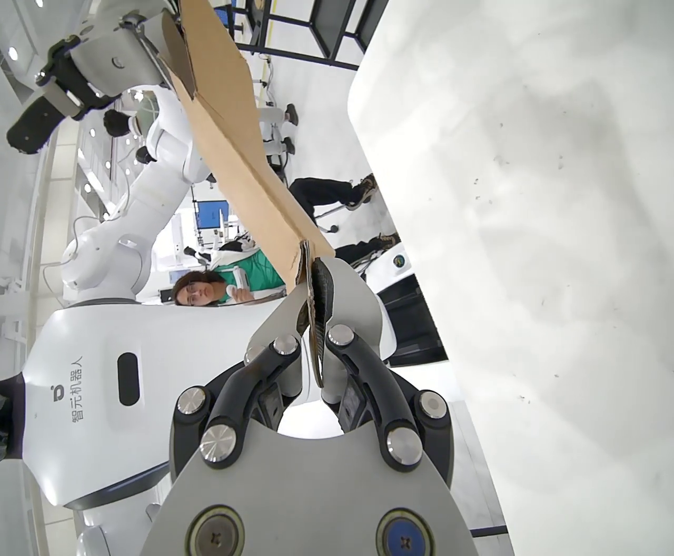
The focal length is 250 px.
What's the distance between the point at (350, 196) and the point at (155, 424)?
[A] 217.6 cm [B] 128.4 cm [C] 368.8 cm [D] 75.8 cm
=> [B]
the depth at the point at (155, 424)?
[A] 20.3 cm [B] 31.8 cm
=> [B]
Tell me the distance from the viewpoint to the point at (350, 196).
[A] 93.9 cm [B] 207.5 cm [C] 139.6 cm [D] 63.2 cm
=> [C]
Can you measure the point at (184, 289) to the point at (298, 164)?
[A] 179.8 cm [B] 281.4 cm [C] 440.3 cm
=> [A]
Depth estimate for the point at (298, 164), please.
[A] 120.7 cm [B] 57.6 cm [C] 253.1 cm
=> [C]
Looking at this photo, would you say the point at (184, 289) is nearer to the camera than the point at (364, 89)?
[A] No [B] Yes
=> [A]
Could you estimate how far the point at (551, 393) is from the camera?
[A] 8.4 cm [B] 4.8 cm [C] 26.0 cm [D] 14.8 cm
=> [C]
